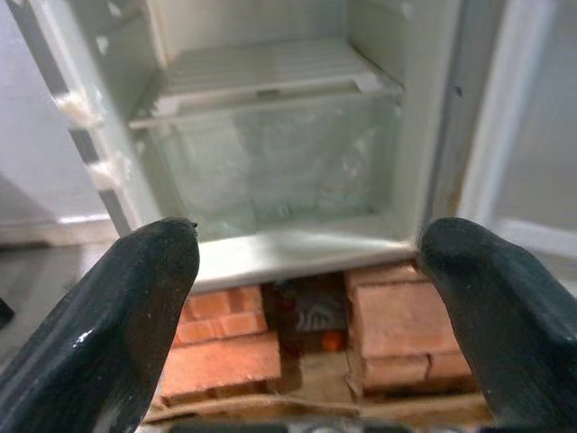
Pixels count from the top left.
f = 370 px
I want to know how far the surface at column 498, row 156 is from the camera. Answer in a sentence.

The surface at column 498, row 156 is at a depth of 34.2 centimeters.

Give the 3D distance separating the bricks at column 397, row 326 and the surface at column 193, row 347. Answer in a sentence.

As the crow flies, the bricks at column 397, row 326 to the surface at column 193, row 347 is 37.2 centimeters.

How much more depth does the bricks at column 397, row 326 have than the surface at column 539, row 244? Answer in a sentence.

Compared with the surface at column 539, row 244, the bricks at column 397, row 326 is farther from the lens by 16.8 centimeters.

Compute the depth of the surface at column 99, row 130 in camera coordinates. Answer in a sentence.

The surface at column 99, row 130 is at a depth of 40.9 centimeters.

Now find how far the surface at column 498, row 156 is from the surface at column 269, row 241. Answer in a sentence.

From the surface at column 269, row 241 to the surface at column 498, row 156 it is 37.4 centimeters.

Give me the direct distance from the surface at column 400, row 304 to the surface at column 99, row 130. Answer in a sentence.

The actual distance between the surface at column 400, row 304 and the surface at column 99, row 130 is close to 47.6 centimeters.

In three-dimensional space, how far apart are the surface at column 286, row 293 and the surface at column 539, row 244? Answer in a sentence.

Measured in 3D, the distance from the surface at column 286, row 293 to the surface at column 539, row 244 is 55.9 centimeters.

